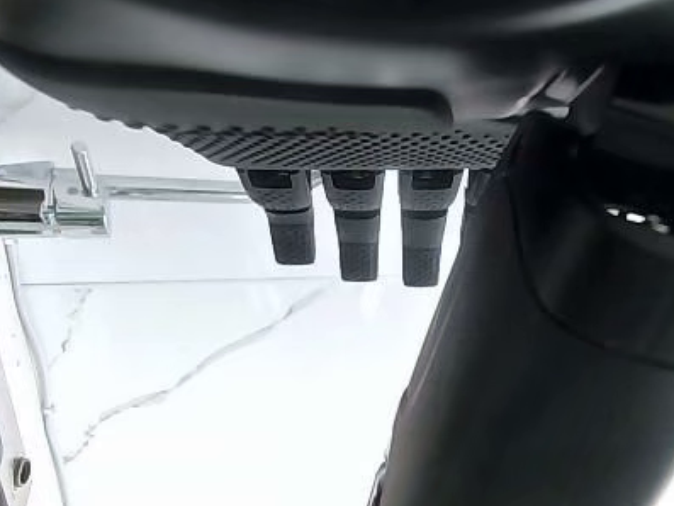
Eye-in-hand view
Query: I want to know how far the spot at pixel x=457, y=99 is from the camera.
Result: It's 63 mm away.
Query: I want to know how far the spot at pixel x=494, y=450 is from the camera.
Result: It's 72 mm away.
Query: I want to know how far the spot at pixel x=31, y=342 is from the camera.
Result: It's 588 mm away.
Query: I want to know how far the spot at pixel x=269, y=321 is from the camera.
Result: It's 676 mm away.
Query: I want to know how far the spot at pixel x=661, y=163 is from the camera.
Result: It's 56 mm away.
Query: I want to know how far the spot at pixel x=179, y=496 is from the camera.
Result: It's 770 mm away.
